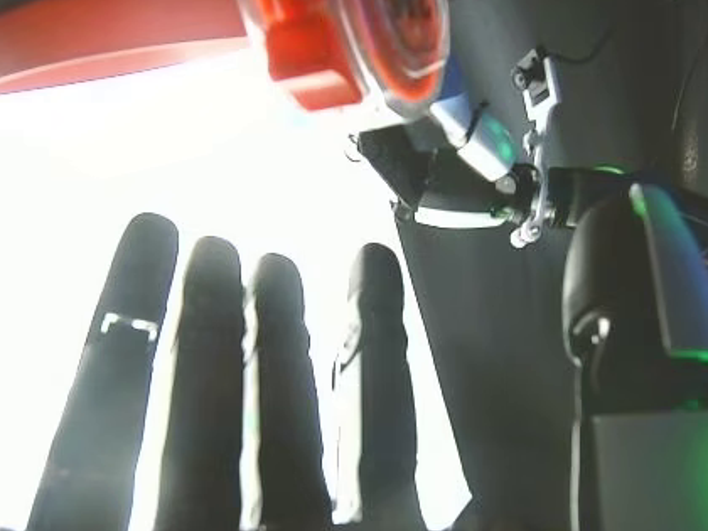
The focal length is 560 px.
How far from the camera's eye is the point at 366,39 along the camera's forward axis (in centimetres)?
13.4

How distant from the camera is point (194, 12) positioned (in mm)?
284

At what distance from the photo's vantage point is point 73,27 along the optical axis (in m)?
0.262

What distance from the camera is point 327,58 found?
0.128 m

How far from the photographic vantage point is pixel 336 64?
12.8 cm

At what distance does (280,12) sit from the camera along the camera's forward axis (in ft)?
0.428

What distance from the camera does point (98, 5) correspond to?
0.886 ft

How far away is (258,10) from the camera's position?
0.134m

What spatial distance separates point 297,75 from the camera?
0.131 m
